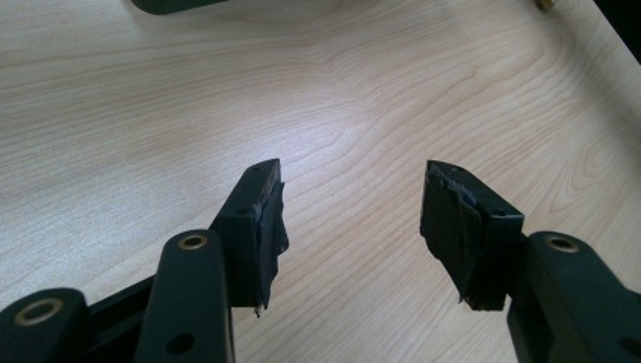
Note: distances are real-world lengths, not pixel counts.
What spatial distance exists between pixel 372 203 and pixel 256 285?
0.417ft

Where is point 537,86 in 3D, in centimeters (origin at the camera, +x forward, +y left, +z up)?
(31.6, -21.0, 9.2)

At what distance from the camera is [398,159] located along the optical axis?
0.21 metres

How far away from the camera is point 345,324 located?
165 mm

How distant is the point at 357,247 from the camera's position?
0.18 metres

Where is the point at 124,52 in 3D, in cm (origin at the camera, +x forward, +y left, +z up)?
(16.5, 10.0, 6.6)

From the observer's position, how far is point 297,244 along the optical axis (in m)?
0.17

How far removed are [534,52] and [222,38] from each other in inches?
12.57

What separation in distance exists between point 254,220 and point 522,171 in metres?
0.26

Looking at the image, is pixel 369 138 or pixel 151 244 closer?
pixel 151 244

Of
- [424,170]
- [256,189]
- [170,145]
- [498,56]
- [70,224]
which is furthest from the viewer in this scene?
[498,56]

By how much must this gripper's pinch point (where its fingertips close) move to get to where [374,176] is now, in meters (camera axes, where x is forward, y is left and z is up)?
(0.091, -0.023, 0.005)

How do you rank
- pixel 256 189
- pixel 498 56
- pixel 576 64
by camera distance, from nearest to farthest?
1. pixel 256 189
2. pixel 498 56
3. pixel 576 64

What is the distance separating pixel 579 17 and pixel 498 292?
1.649 feet

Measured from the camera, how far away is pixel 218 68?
0.602 feet

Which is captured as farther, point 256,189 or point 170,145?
point 170,145

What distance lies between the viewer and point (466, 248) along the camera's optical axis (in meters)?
0.08

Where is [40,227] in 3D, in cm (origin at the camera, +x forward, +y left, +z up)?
(12.8, 11.1, -1.8)

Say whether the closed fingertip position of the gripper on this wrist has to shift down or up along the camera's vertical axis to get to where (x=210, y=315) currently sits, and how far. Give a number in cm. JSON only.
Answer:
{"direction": "down", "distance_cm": 2.0}

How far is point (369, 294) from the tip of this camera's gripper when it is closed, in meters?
0.09

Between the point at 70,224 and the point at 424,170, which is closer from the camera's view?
the point at 70,224

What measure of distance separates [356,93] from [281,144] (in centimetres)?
6.9

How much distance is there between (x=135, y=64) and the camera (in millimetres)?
165

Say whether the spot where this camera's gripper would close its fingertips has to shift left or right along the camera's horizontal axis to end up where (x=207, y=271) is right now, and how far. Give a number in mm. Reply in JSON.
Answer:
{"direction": "left", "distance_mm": 31}

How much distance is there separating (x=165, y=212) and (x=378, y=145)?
5.13 inches

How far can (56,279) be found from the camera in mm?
125

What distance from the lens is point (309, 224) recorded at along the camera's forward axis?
6.87 inches
